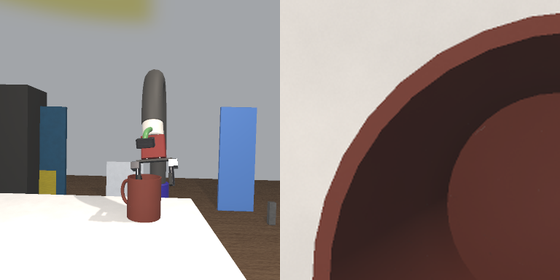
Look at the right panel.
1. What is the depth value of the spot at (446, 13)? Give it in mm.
181 mm.
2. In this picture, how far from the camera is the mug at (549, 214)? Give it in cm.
16.7 cm.
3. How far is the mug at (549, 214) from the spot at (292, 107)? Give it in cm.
10.7 cm.
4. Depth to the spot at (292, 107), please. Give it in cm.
19.6 cm.
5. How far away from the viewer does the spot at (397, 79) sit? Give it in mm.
185 mm.
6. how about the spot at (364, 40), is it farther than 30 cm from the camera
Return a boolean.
False
